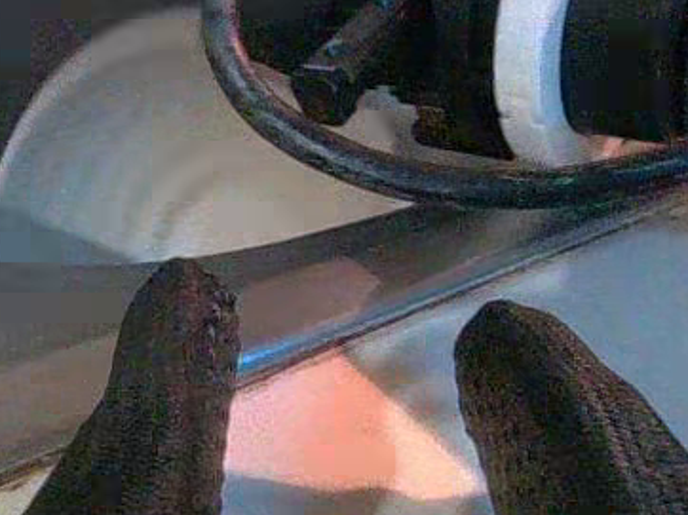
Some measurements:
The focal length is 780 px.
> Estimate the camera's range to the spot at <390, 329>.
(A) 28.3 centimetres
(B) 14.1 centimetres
B
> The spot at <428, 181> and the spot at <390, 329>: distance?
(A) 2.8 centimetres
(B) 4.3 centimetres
A
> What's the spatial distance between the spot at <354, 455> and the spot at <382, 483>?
0.6 centimetres
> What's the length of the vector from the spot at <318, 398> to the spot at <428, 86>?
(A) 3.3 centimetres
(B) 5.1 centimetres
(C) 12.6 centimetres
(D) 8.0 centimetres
D
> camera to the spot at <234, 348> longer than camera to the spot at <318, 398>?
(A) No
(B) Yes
A
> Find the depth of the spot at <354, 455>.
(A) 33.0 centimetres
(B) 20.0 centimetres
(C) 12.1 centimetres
C
